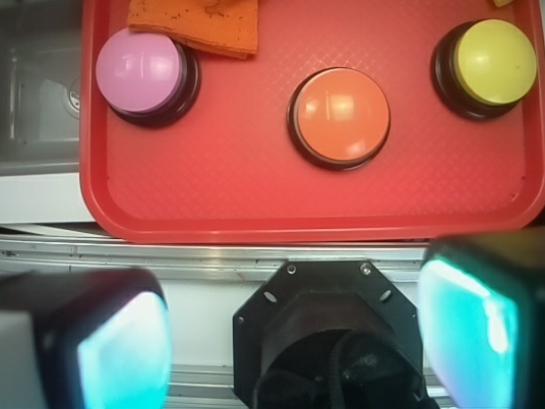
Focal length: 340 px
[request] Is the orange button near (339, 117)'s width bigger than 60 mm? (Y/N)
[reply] Y
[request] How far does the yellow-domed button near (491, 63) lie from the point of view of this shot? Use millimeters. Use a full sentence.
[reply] The camera sees the yellow-domed button near (491, 63) at a depth of 266 mm.
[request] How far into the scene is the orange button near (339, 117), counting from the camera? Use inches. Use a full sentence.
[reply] Relative to the camera, the orange button near (339, 117) sits at a depth of 10.6 in.
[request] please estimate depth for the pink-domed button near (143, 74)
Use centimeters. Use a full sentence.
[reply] The pink-domed button near (143, 74) appears at a camera distance of 26.1 cm.
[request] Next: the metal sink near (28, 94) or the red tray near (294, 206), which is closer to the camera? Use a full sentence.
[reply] For the metal sink near (28, 94) versus the red tray near (294, 206), closer to the camera is the red tray.
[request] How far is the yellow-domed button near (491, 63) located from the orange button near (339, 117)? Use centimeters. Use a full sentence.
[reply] The vector from the yellow-domed button near (491, 63) to the orange button near (339, 117) has a length of 13.3 cm.
